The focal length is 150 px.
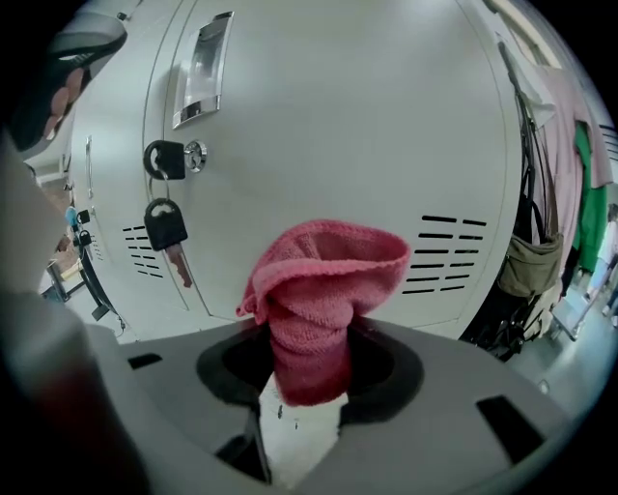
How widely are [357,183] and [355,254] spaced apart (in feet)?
0.13

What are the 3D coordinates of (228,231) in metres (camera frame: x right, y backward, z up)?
(-0.053, -0.090, 0.009)

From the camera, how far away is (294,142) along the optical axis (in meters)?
0.07

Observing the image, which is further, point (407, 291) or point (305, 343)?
point (407, 291)

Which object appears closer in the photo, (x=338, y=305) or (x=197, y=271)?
(x=338, y=305)

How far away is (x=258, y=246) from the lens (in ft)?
0.30

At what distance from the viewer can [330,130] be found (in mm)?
63

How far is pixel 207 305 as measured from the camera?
0.12 meters

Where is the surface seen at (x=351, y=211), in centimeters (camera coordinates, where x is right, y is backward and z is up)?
(2.5, -7.8, 1.9)

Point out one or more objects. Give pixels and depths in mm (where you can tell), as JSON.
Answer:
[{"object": "cloth", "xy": [323, 291], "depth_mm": 71}, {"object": "key", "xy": [166, 227]}, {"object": "door", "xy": [367, 127], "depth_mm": 60}]

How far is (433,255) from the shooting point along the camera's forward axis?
82mm

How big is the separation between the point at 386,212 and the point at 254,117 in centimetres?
9.1

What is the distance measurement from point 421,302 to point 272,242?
12.5 centimetres

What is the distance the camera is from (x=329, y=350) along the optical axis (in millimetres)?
67

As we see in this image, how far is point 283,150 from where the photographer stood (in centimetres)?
6.9

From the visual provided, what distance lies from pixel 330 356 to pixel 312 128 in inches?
4.76

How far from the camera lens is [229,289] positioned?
111 mm

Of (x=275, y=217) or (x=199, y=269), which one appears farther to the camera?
(x=199, y=269)
